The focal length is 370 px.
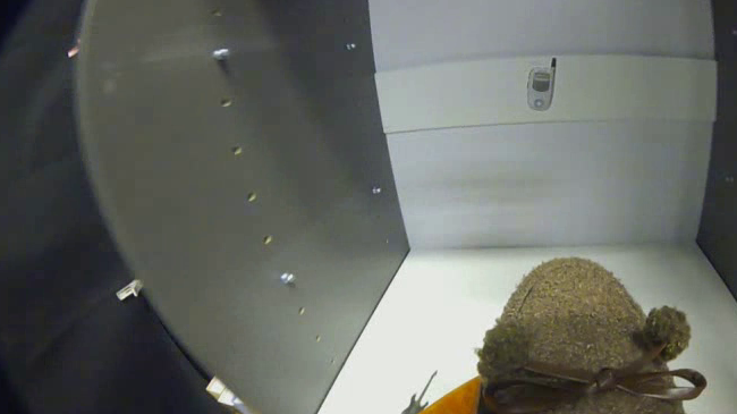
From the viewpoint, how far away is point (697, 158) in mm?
262

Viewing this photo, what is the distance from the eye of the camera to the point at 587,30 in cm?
26.6

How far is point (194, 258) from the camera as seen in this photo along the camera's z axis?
0.605ft

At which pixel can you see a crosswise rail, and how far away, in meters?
[476, 96], 0.345 meters

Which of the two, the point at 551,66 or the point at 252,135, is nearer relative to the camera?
the point at 252,135

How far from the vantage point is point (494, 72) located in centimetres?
32.6

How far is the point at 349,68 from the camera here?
1.097 feet

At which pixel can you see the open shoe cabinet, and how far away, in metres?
[553,172], 0.346 metres

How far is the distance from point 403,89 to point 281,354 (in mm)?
304

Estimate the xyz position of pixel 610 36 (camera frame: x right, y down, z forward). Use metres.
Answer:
(0.206, -0.191, 0.258)

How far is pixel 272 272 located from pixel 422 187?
231mm

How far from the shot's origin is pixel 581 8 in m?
0.26

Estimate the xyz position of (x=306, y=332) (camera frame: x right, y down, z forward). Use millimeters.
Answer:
(-52, 103, 261)

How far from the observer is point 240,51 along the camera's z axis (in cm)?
20.9

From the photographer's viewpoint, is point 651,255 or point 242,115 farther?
point 651,255

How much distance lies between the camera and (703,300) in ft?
0.72

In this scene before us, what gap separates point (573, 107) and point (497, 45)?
0.10 meters

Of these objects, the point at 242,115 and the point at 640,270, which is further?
the point at 640,270

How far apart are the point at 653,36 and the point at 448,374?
391 millimetres

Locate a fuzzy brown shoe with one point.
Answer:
[583,361]
